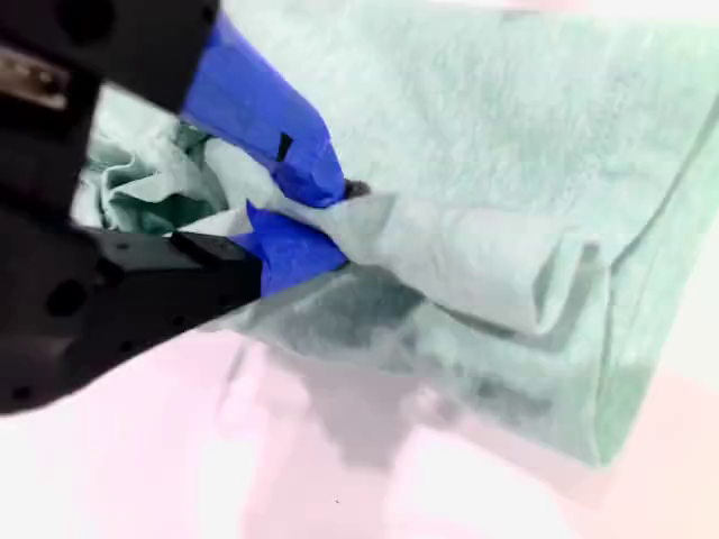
Q1. For the spot at 111,466 and the spot at 482,455, which is farther from the camera? Tell me briefly.
A1. The spot at 111,466 is further away.

Q2. Which object lies further away from the lens, the spot at 263,446 or the spot at 536,509? Tell me briefly.
A2. It's the spot at 263,446.

Q3. Distance from camera to the spot at 290,459: does it exceed 6 cm?
A3. Yep

Q4. Compare the depth of the spot at 257,496 and the spot at 682,495. Which is farther? Tell me briefly.
A4. The spot at 257,496 is the more distant one.

